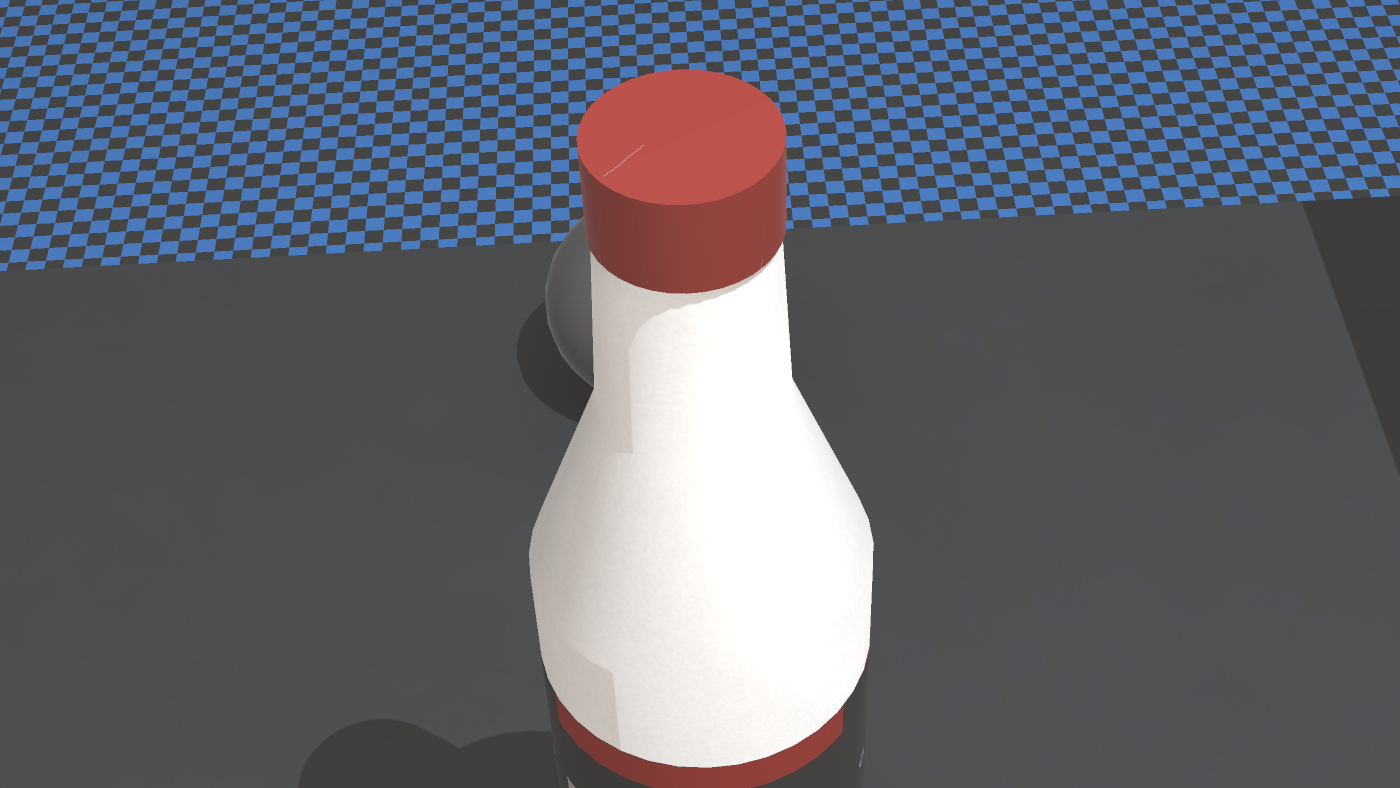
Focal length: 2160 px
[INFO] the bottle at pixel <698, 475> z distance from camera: 33.7 centimetres
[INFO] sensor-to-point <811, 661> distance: 36.1 centimetres
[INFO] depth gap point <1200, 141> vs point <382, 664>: 125.8 centimetres
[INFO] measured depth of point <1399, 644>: 52.7 centimetres
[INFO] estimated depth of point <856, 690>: 38.4 centimetres
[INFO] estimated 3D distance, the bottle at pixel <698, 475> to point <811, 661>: 4.4 centimetres
